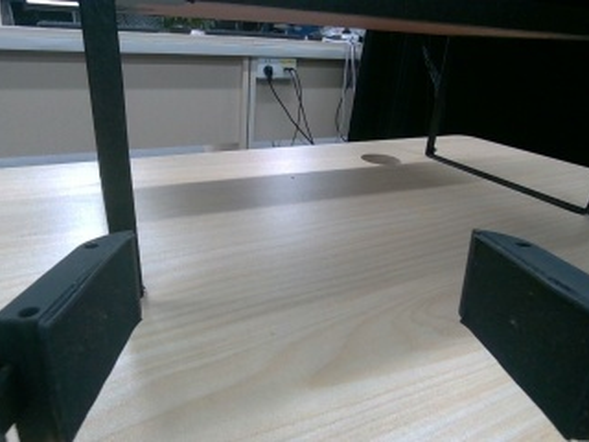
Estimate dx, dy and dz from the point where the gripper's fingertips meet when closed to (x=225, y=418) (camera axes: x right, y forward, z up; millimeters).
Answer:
(-28, 33, -66)

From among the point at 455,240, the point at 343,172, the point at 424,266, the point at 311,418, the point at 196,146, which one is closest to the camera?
the point at 311,418

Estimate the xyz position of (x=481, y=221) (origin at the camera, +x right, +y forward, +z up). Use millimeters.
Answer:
(154, 342, -1)

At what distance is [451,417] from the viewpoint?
0.521 ft

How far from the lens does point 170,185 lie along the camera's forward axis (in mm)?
364

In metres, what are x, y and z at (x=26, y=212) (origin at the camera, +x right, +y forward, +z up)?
(-0.202, 0.287, 0.006)

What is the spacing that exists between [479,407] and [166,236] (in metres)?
0.21

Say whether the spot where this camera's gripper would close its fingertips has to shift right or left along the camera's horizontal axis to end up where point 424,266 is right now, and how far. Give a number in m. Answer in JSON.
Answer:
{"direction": "right", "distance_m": 0.083}

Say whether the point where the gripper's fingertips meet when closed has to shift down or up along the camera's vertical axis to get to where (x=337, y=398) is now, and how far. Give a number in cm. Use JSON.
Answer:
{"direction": "down", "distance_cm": 6.3}

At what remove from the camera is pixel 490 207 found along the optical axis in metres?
0.37

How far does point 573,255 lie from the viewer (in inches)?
11.74

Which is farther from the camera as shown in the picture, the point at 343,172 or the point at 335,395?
the point at 343,172

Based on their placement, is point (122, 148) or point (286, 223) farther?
point (286, 223)

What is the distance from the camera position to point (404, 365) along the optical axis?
0.18 meters

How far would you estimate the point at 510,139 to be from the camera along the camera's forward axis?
952 mm

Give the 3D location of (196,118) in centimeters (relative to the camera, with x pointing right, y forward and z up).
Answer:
(-34.6, 138.0, 35.8)

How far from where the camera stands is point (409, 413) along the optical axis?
15.8 centimetres

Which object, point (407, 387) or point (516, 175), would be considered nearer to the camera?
point (407, 387)

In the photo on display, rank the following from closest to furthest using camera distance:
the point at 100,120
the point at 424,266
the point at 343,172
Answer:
the point at 100,120 < the point at 424,266 < the point at 343,172

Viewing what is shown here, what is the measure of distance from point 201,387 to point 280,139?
1.45 meters

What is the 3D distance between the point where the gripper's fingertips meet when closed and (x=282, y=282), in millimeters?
125

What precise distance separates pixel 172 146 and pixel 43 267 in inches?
48.50

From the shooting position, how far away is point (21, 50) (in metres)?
1.08

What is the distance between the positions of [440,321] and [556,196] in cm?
26.9

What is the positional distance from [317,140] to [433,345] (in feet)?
4.93

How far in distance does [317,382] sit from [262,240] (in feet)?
0.43

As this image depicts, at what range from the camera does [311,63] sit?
1.49 m
